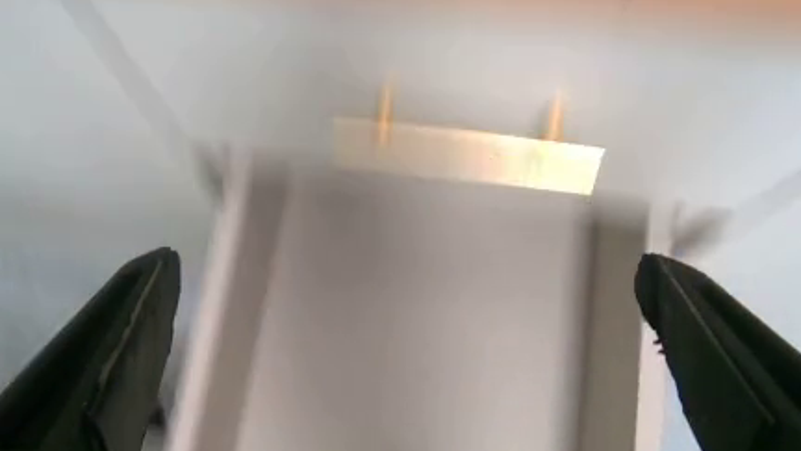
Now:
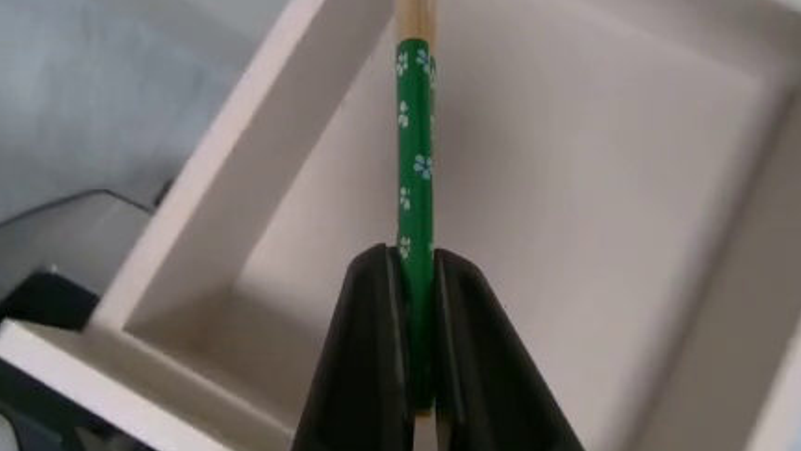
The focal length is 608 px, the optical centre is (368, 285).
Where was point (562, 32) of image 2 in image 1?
[420, 222]
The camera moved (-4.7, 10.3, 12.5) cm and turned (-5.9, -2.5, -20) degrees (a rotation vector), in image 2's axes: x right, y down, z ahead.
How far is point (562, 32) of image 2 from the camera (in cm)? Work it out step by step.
Match in image 1: (420, 222)
Lens distortion: small
Without the rotation = (420, 222) rotated by (5.9, 2.5, 20) degrees = (477, 185)
Parallax in y = 185 − 32 = 153 px
Pixels from centre = 185 − 285 = -100 px
Depth = (focal length × move down − pixels from centre × move ahead) ÷ parallax = (608 × 10.3 − (-100) × 12.5) ÷ 153 = (6262.4 − (-1250)) ÷ 153 = 7512.4 ÷ 153 = 49.1 cm
